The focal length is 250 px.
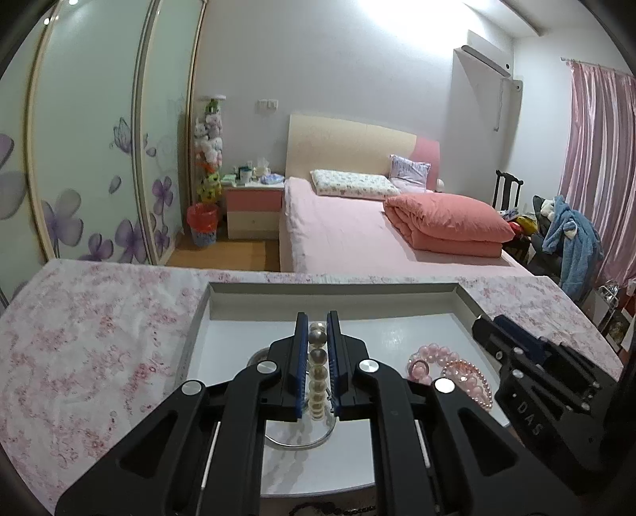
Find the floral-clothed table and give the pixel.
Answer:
[92,349]

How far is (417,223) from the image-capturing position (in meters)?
1.17

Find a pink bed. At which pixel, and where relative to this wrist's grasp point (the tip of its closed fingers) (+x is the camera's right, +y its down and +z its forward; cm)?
(357, 234), offset (20.7, -15.3, 110.8)

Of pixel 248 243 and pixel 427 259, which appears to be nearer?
pixel 427 259

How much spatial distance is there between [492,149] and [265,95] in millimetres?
2608

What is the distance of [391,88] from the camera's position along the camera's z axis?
1.79m

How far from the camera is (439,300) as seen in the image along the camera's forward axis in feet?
1.00

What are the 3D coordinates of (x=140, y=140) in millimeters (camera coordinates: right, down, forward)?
(-985, -656, 988)

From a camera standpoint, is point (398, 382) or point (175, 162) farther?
point (175, 162)

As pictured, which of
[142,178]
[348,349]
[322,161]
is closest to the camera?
[348,349]

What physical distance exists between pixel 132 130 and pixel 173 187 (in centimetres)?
72.4

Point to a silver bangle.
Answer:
(296, 443)

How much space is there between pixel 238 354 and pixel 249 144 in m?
2.06

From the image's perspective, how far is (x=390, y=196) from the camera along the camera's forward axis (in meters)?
1.78

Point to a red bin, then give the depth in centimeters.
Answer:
[202,224], 172.2 centimeters

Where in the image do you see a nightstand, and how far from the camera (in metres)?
(252, 212), 1.857 metres

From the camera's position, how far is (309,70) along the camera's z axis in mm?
1645

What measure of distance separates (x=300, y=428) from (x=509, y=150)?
136.85 inches

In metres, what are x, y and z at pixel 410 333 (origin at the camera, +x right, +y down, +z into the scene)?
(0.108, 0.088, 0.262)

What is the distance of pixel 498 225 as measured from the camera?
3.623 ft

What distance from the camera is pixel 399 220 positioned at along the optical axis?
1.38m

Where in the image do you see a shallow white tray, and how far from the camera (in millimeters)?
(397, 296), 294 millimeters

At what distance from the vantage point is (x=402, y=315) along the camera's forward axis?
0.940 feet
